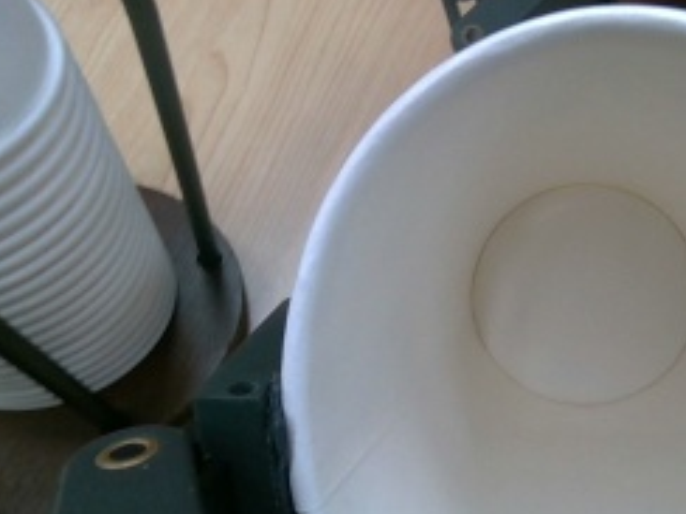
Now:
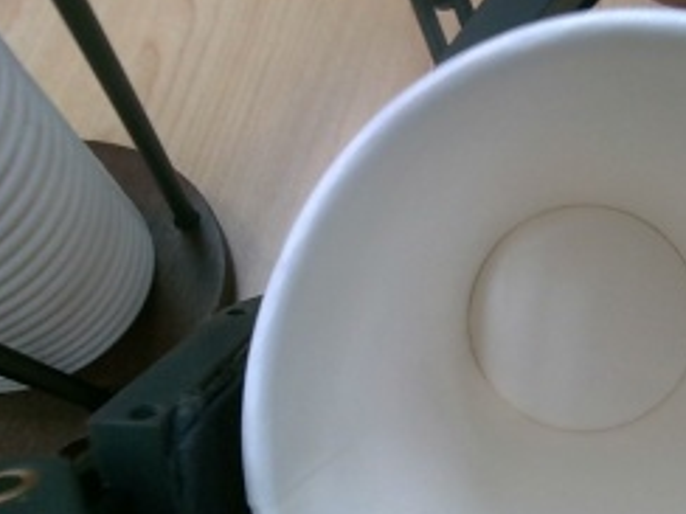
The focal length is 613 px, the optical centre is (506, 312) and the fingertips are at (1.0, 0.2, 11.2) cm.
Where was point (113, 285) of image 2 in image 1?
[142, 310]
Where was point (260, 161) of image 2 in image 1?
[278, 211]
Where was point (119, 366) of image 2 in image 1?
[136, 389]
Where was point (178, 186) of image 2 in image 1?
[209, 225]
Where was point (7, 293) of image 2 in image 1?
[56, 307]
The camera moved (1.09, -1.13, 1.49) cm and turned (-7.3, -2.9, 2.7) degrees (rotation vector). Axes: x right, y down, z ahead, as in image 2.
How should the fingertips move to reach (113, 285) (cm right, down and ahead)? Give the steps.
In image 1: (142, 310)
Lens distortion: small
Without the rotation = (142, 310) rotated by (7.3, 2.9, -2.7) degrees = (179, 249)
Shift in x = 179 − 113 = 66 px
Pixels from centre = 179 − 506 = -327 px
Depth = (focal length × move right − pixels from centre × move ahead) ÷ shift = (613 × 1.09 − (-327) × 1.49) ÷ 66 = (668.17 − (-487.23)) ÷ 66 = 1155.4 ÷ 66 = 17.5 cm
Right of the camera = (x − centre x) × depth ÷ focal length = (113 − 506) × 17.5 ÷ 613 = -11.2 cm
Down from the camera = (y − centre y) × depth ÷ focal length = (285 − 312) × 17.5 ÷ 613 = -0.8 cm
From the fingertips = (right, down, depth) − fingertips = (-11.2, -0.8, 17.5) − (1.0, 0.2, 11.2) = (-12.2, -1.0, 6.3) cm
Would the fingertips close on that exact spot? no
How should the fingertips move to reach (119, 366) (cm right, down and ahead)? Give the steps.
In image 1: (136, 389)
Lens distortion: small
Without the rotation = (136, 389) rotated by (7.3, 2.9, -2.7) degrees = (182, 325)
Shift in x = 182 − 119 = 63 px
Pixels from centre = 182 − 506 = -324 px
Depth = (focal length × move right − pixels from centre × move ahead) ÷ shift = (613 × 1.09 − (-324) × 1.49) ÷ 63 = (668.17 − (-482.76)) ÷ 63 = 1150.93 ÷ 63 = 18.3 cm
Right of the camera = (x − centre x) × depth ÷ focal length = (119 − 506) × 18.3 ÷ 613 = -11.6 cm
Down from the camera = (y − centre y) × depth ÷ focal length = (366 − 312) × 18.3 ÷ 613 = 1.6 cm
From the fingertips = (right, down, depth) − fingertips = (-11.6, 1.6, 18.3) − (1.0, 0.2, 11.2) = (-12.6, 1.4, 7.1) cm
Would the fingertips close on that exact spot? no
